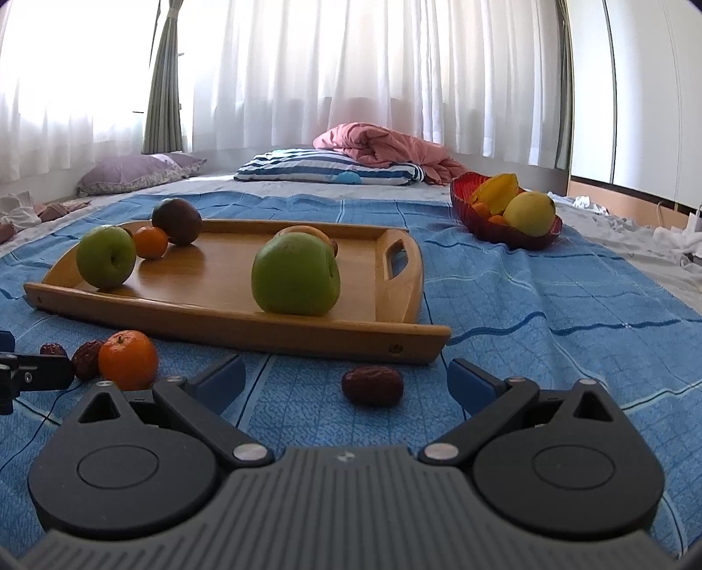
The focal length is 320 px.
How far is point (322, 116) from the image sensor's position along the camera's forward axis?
61.64 inches

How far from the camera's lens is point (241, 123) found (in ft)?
5.209

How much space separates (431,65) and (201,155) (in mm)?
1358

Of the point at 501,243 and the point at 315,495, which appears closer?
the point at 315,495

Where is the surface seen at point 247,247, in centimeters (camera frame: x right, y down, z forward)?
(-11.4, -3.7, 36.4)

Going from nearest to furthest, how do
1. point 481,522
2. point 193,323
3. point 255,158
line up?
1. point 481,522
2. point 193,323
3. point 255,158

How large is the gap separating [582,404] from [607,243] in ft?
2.202

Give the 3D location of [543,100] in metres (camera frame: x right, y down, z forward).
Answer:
(1.110, -1.011, 1.395)

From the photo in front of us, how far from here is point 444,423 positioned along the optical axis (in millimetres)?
138

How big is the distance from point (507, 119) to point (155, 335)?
1862 mm

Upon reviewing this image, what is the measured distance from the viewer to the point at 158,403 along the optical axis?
73 millimetres

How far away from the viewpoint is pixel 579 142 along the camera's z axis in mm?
1244

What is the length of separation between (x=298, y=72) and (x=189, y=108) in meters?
0.653

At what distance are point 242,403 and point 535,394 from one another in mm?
131

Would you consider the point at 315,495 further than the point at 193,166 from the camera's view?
No

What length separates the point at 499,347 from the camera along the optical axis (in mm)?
194

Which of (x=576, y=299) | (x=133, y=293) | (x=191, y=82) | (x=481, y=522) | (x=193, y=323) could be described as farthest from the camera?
(x=191, y=82)

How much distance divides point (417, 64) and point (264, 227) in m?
1.539

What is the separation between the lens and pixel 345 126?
3.871 ft

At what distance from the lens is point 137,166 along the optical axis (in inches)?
45.68

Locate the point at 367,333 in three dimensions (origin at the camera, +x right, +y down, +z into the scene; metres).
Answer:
(0.012, 0.031, 0.183)

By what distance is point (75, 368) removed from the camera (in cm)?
13.4

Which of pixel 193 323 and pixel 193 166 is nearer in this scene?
pixel 193 323
